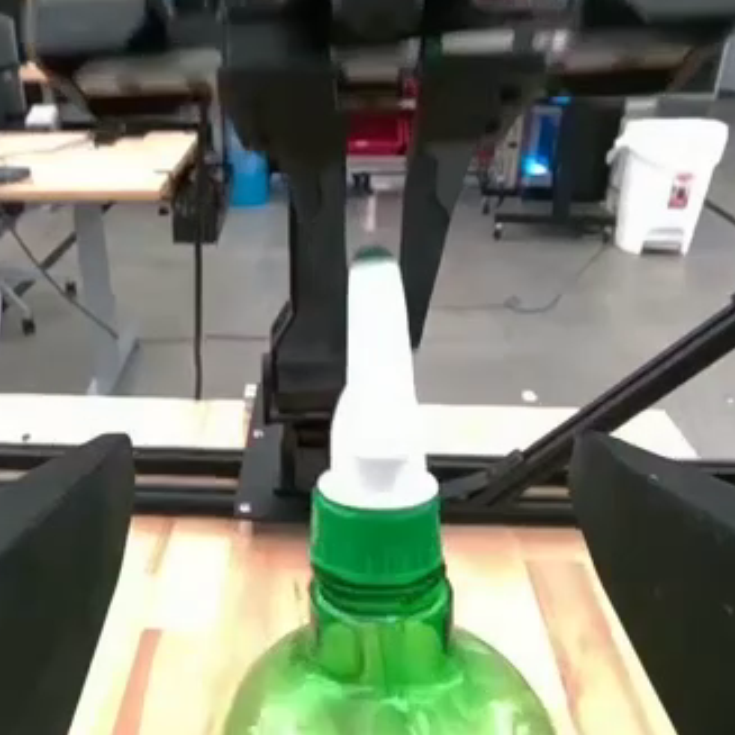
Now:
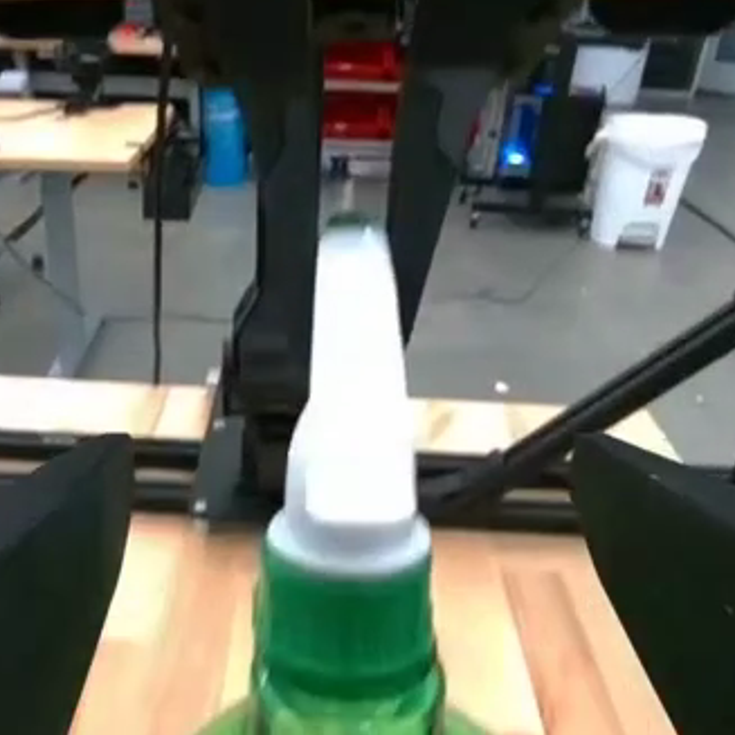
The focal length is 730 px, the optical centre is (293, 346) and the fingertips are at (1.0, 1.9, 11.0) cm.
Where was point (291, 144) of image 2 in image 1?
[326, 199]
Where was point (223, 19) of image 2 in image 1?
[274, 109]
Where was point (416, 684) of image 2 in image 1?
[429, 591]
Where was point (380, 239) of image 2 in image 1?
[396, 269]
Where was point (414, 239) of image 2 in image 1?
[419, 268]
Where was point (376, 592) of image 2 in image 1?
[396, 517]
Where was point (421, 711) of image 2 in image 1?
[434, 612]
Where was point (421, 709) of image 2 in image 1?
[433, 610]
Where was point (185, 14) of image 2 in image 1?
[245, 106]
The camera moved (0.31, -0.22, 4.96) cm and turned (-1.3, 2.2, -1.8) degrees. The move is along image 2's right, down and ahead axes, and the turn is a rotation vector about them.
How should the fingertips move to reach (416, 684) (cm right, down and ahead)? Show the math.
Same point in image 1: (429, 591)
Lens distortion: small
Corrected for the turn = (429, 591) rotated by (1.3, -2.2, 1.8) degrees = (392, 575)
Shift in y = 575 - 684 = -109 px
Pixels from centre = 575 - 346 = 229 px
Depth = (focal length · move down - pixels from centre · move ahead) / shift = (730 · (-0.22) - 229 · 4.96) / (-109) = (-160.6 - 1135.84) / (-109) = -1296.44 / (-109) = 11.9 cm
Right of the camera = (x - centre x) · depth / focal length = (416 - 293) · 11.9 / 730 = 2.0 cm
Down from the camera = (y - centre y) · depth / focal length = (684 - 346) · 11.9 / 730 = 5.5 cm
Offset = (right, down, depth) - fingertips = (2.0, 5.5, 11.9) - (1.0, 1.9, 11.0) = (1.0, 3.6, 0.9) cm
Would the fingertips close on that exact spot? no
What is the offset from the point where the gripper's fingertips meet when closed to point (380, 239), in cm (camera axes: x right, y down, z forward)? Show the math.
Same point in image 1: (396, 269)
Lens distortion: small, but the parallax is too slight for a reliable depth
Estimated depth ≈ 14.3 cm
Right of the camera = (x - centre x) · depth / focal length = (380 - 293) · 14.3 / 730 = 1.7 cm
Down from the camera = (y - centre y) · depth / focal length = (239 - 346) · 14.3 / 730 = -2.1 cm
Offset = (right, down, depth) - fingertips = (1.7, -2.1, 14.3) - (1.0, 1.9, 11.0) = (0.7, -4.0, 3.3) cm
Would the fingertips close on that exact spot? no
